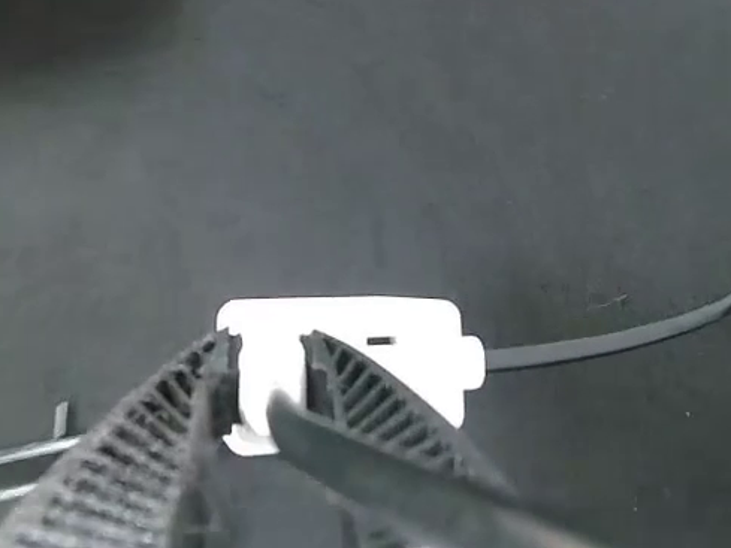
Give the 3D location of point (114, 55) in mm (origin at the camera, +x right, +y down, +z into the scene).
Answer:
(-111, -97, 292)

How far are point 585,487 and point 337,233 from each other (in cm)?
12.0

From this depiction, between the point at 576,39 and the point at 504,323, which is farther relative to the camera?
the point at 576,39

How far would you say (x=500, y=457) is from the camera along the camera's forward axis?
0.739 ft

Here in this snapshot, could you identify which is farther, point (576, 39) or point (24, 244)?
point (576, 39)

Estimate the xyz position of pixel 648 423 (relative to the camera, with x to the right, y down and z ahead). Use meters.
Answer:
(0.091, 0.048, 0.229)

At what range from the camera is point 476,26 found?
0.959 ft

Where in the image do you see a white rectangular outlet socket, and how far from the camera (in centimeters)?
(401, 341), 13.9 centimeters

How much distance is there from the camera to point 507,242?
25.4 cm

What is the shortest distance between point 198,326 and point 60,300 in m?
0.055

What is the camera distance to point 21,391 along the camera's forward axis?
0.236 metres

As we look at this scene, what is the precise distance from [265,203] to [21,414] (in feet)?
0.381

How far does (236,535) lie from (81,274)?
0.113 metres

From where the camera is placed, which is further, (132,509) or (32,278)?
(32,278)

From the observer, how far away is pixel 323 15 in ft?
0.974

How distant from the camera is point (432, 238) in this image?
255 mm

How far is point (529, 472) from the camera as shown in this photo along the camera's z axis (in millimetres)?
224

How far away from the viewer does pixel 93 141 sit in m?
0.275
